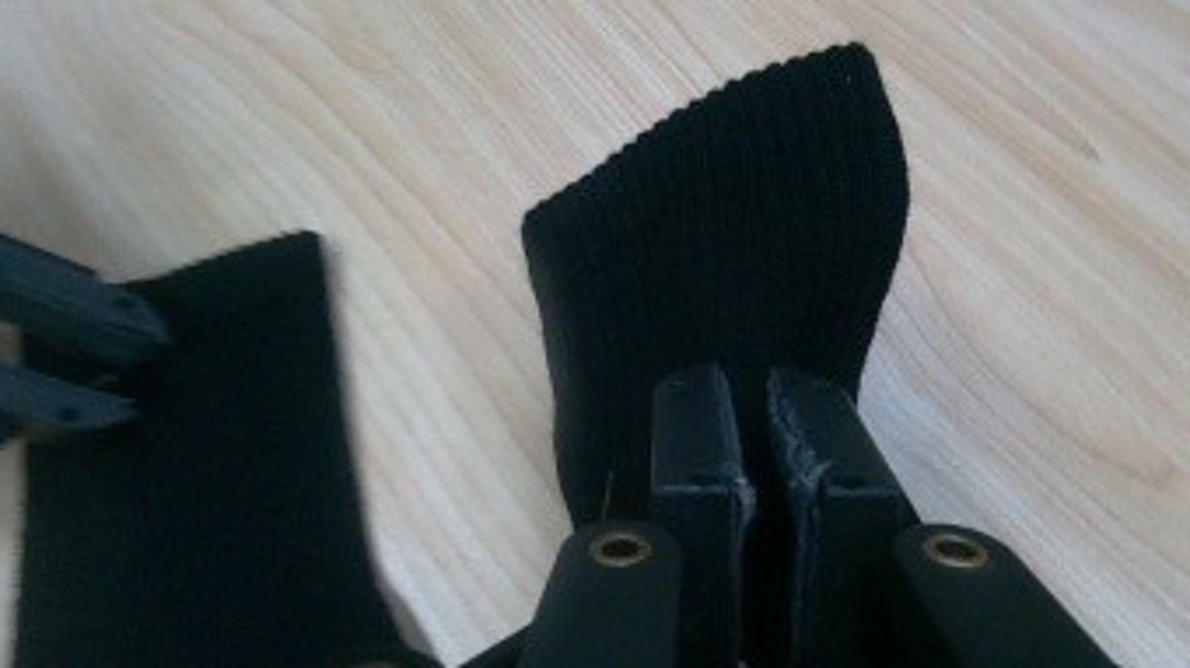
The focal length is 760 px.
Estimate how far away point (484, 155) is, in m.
0.21
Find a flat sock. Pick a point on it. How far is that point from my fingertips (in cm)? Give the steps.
Where the fingertips would meet: pixel (727, 442), depth ≈ 11.2 cm
Flat sock: pixel (190, 466), depth ≈ 17.3 cm
Forward = object depth − fingertip depth = 17.3 − 11.2 = 6.1 cm
Right of the fingertips ≈ -11.8 cm
Down from the fingertips ≈ 0.9 cm
Straight-line distance = √(forward² + right² + down²) = √(6.1² + (-11.8)² + 0.9²) = 13.3 cm
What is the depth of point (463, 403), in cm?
18.3
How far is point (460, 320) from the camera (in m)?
0.19
